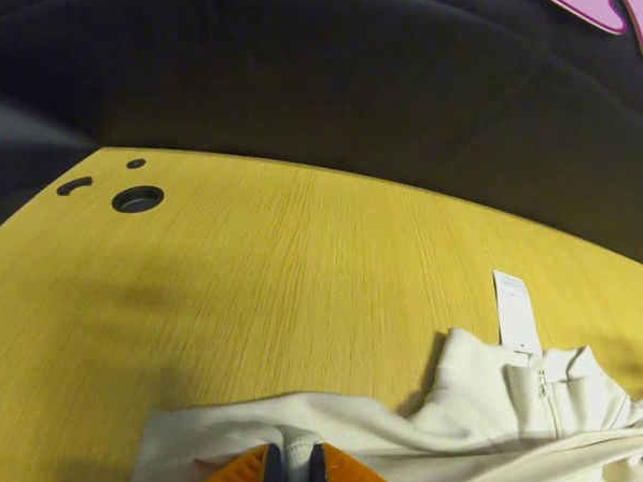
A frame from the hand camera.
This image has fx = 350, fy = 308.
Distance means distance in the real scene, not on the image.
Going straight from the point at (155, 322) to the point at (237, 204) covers 16.3 cm.
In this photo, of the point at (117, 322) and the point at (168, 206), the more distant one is the point at (168, 206).
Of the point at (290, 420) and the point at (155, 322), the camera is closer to the point at (290, 420).
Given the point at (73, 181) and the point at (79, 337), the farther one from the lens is the point at (73, 181).
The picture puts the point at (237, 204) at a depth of 33.0 cm.
